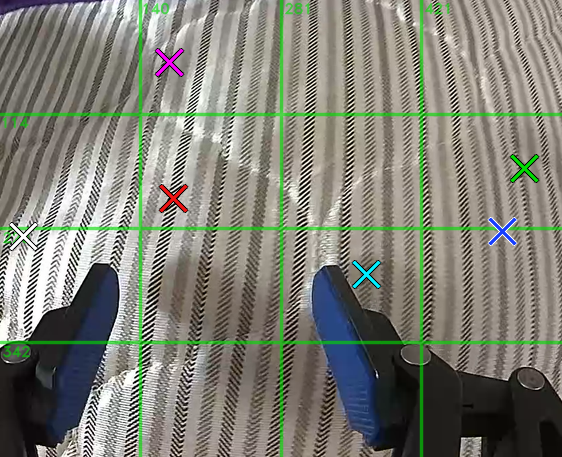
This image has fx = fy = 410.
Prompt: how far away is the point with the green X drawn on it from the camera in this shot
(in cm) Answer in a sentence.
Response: Seen from the camera, the point with the green X drawn on it lies at a depth of 15.7 centimeters.

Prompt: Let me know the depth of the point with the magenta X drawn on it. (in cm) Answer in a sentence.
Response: The point with the magenta X drawn on it has a depth from the camera of 16.4 centimeters.

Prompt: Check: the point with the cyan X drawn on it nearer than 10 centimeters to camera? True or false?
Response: False

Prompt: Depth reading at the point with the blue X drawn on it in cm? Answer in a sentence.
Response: Along the camera's viewing axis, the point with the blue X drawn on it is 14.9 centimeters out.

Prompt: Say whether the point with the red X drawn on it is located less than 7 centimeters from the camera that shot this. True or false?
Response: False

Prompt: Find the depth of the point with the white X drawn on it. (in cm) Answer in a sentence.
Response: The z-distance from the camera to the point with the white X drawn on it is 14.1 centimeters.

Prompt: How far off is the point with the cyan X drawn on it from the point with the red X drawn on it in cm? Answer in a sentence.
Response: The distance separating the point with the red X drawn on it and the point with the cyan X drawn on it is roughly 7.5 centimeters.

